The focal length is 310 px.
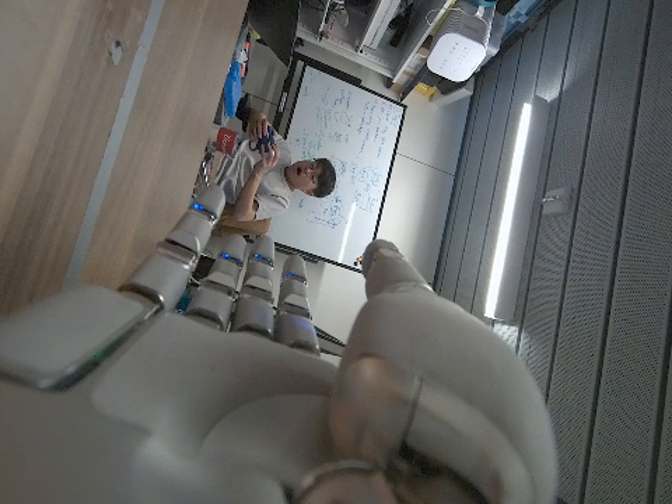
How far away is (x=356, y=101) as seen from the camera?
2094 millimetres

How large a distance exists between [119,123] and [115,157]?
0.03 m

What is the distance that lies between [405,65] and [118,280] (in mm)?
2200

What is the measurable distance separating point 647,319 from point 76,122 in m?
1.68

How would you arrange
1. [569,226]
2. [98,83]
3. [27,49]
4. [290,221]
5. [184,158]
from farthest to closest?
[290,221] > [569,226] > [184,158] > [98,83] > [27,49]

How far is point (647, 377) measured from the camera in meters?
1.16

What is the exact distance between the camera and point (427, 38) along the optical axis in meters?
1.96

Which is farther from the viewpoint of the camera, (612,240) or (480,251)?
(480,251)

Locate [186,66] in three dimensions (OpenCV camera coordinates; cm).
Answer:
(-16.6, -18.9, 33.7)

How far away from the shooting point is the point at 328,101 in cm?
203.6

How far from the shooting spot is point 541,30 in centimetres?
215.9

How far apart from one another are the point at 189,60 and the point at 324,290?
201.4 cm

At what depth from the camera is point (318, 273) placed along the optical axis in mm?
2289

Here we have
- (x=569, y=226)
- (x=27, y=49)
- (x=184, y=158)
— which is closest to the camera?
(x=27, y=49)

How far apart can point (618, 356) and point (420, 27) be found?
184.3 cm

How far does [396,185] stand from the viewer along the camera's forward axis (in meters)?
2.40

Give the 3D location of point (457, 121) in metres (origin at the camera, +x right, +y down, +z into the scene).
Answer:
(0.949, -0.956, 2.557)

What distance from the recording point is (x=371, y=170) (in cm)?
212.4

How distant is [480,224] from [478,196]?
230 mm

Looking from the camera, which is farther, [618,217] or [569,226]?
[569,226]

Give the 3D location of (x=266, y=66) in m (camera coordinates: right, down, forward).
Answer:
(-0.457, -1.108, 2.009)

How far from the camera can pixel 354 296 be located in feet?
7.74
